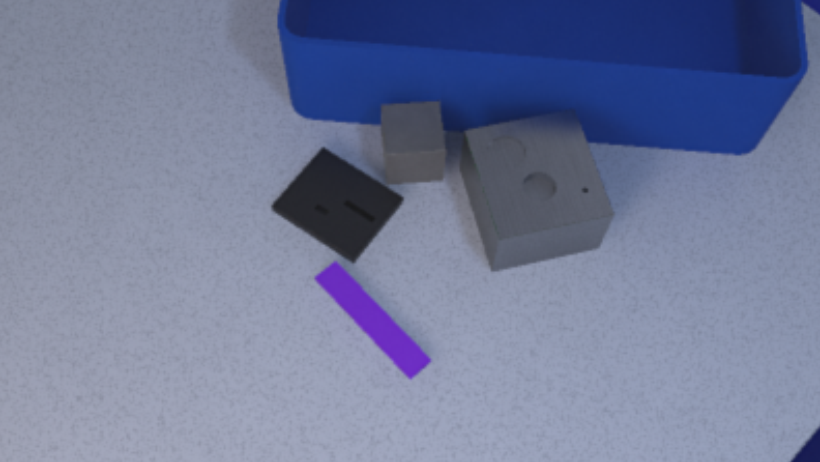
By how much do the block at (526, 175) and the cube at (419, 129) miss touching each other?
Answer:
About 15 millimeters.
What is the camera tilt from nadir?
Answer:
About 27 deg.
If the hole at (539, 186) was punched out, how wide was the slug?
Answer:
About 26 millimeters.
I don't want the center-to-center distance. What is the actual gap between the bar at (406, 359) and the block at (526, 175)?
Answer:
About 87 millimeters.
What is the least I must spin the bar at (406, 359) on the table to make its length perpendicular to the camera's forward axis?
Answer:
About 48 deg.
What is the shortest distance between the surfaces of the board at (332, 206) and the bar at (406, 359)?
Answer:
About 8 millimeters.
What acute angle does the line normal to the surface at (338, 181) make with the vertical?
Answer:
About 0 deg.
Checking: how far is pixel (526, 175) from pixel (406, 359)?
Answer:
About 167 millimeters.
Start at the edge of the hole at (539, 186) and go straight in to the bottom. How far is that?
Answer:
About 9 millimeters.
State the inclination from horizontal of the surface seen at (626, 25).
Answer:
About 0 deg.
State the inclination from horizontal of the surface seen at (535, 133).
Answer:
About 0 deg.
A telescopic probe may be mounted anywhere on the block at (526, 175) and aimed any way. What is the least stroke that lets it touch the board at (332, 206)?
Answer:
About 53 millimeters.
